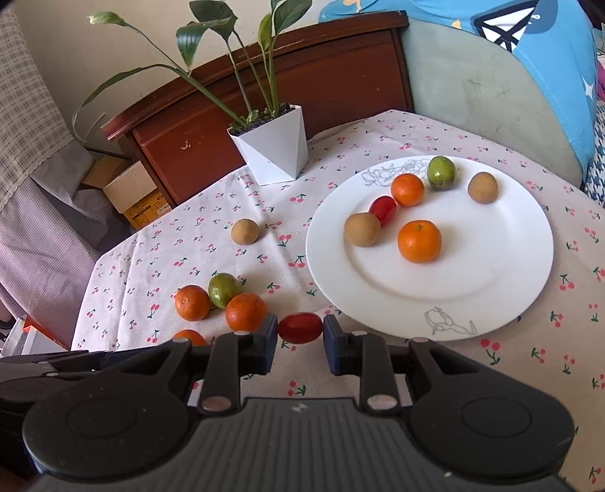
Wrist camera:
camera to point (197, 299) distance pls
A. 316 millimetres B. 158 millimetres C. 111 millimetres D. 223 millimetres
D. 223 millimetres
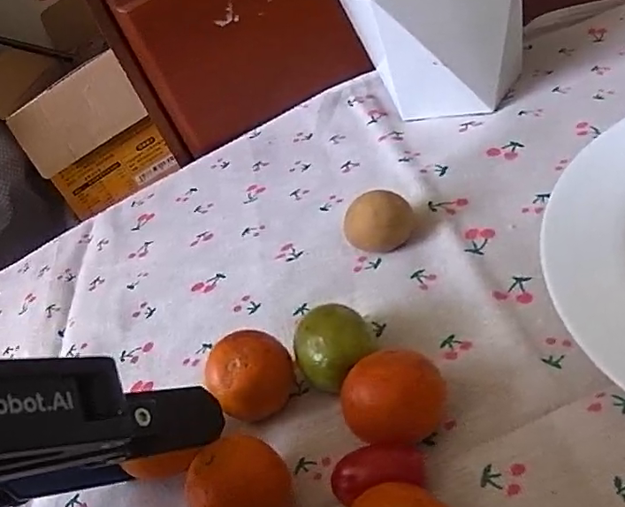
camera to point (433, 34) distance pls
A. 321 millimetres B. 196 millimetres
A. 321 millimetres
